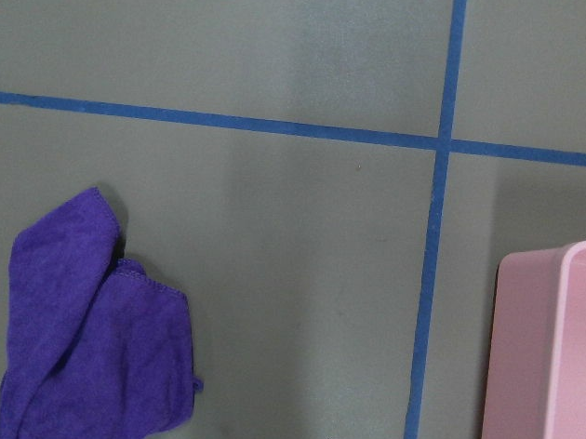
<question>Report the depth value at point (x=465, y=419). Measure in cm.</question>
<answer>32.0</answer>
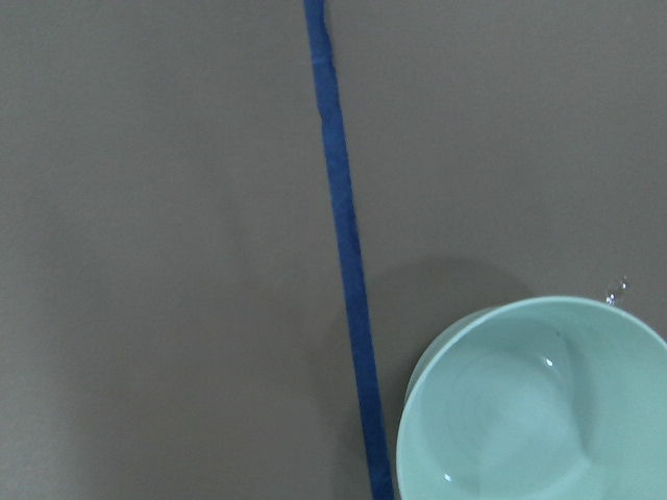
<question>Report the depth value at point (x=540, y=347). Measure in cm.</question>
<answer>22.4</answer>
